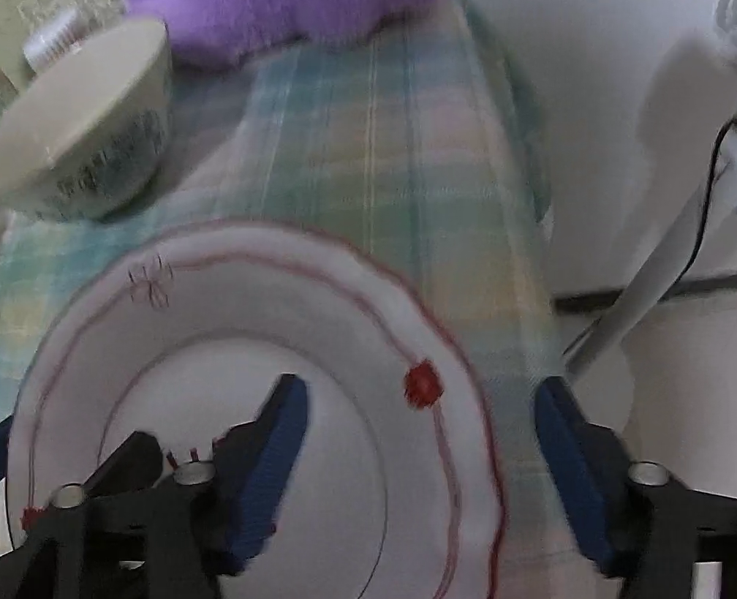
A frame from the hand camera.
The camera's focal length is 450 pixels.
What depth does the camera see the spot at (104,298) at? No need to be exact. Use a full sentence. The depth of the spot at (104,298) is 155 millimeters.
Find the depth of the spot at (694,202). No need to be exact. Use a full sentence. From where the picture was taken, the spot at (694,202) is about 305 millimeters away.
Of the spot at (256,336) and the spot at (585,165), which sits deeper in the scene? Use a full sentence. Of the spot at (256,336) and the spot at (585,165), the one sitting further away is the spot at (585,165).
How far back from the spot at (308,365) is the spot at (593,31) along the optical axis? No need to be exact. Use a full sentence. Taking the spot at (308,365) as the reference, the spot at (593,31) is farther away by 166 millimeters.
The spot at (575,224) — depth? No need to be exact. Use a full sentence. The spot at (575,224) appears at a camera distance of 587 millimeters.
So how far is the spot at (585,165) from the spot at (593,31)? No need to be exact. Use a full sentence. Going straight from the spot at (585,165) to the spot at (593,31) covers 192 millimeters.
Could you work out the distance between the spot at (256,336) and the spot at (694,202)? No need to be exact. Use a full sentence. The spot at (694,202) lies at a distance from the spot at (256,336) of about 359 millimeters.
Estimate, in the real 3D scene, the distance from the spot at (575,224) to the spot at (308,365). No need to be exact. Use a full sentence. The direct distance between the spot at (575,224) and the spot at (308,365) works out to 551 millimeters.
